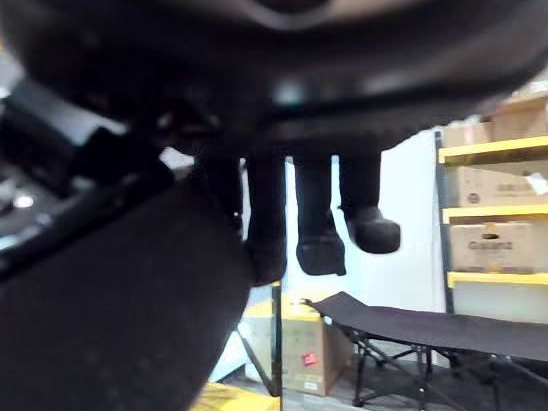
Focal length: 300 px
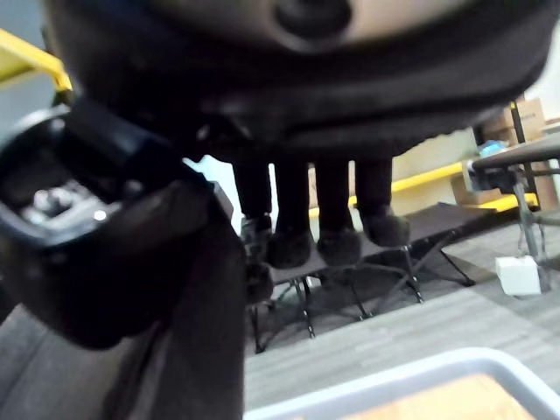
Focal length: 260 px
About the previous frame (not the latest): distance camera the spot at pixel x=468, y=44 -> approximately 0.050 meters
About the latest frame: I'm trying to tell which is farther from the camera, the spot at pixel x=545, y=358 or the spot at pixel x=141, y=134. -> the spot at pixel x=545, y=358
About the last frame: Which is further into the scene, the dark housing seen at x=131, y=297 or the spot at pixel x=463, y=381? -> the spot at pixel x=463, y=381
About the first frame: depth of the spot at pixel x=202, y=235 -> approximately 0.070 meters
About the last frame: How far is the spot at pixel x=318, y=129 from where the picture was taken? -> approximately 0.061 meters
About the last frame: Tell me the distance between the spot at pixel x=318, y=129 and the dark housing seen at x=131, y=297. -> approximately 0.053 meters
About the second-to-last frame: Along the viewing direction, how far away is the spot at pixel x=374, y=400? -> approximately 1.485 meters
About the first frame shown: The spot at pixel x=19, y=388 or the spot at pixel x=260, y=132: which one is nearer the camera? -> the spot at pixel x=19, y=388
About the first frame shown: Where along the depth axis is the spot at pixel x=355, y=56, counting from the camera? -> approximately 0.051 meters
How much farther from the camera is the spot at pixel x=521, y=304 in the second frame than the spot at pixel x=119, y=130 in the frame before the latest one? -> 1.043 meters
